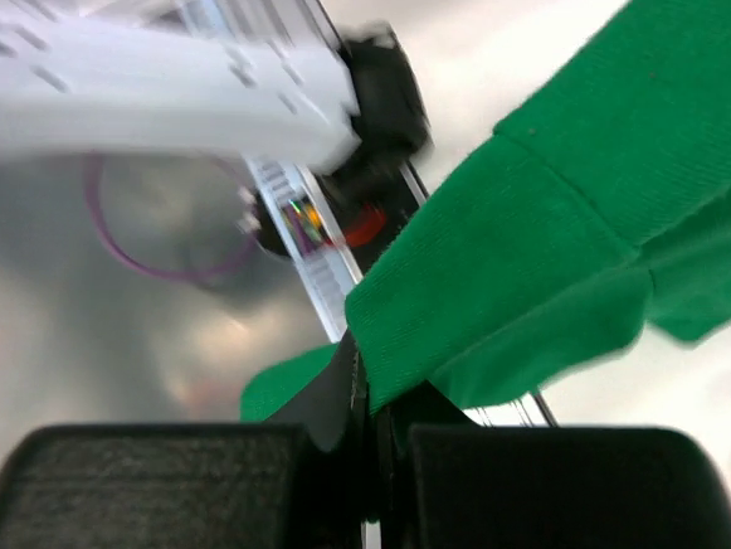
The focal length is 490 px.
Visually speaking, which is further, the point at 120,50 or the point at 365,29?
the point at 365,29

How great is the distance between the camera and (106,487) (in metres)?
0.032

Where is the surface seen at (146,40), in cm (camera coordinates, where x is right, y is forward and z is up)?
(-10.3, 23.3, 11.0)

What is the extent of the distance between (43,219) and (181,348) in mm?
178

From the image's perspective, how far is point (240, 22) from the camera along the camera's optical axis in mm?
461

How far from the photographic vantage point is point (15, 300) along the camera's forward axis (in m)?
0.434

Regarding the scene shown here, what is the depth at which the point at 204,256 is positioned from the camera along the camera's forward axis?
16.90 inches

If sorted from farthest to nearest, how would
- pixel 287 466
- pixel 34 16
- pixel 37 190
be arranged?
pixel 37 190, pixel 34 16, pixel 287 466

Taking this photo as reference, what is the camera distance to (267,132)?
0.956 feet

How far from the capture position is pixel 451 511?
1.22 inches

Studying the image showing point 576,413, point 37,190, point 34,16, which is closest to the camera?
point 34,16

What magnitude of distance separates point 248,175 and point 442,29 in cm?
22.6

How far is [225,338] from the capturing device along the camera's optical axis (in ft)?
1.364

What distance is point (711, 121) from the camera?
7.4 cm

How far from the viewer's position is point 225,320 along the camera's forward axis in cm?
41.8

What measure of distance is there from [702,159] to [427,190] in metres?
0.356

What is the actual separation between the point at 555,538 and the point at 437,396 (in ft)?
0.203

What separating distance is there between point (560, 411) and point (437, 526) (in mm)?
396

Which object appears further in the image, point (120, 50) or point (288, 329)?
point (288, 329)

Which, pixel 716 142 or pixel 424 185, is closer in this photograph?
pixel 716 142

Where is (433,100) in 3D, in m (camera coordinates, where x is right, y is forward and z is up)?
(0.061, 0.443, 0.157)

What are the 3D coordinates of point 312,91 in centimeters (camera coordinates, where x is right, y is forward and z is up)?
(-3.0, 28.1, 10.4)

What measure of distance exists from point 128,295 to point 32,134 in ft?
0.722
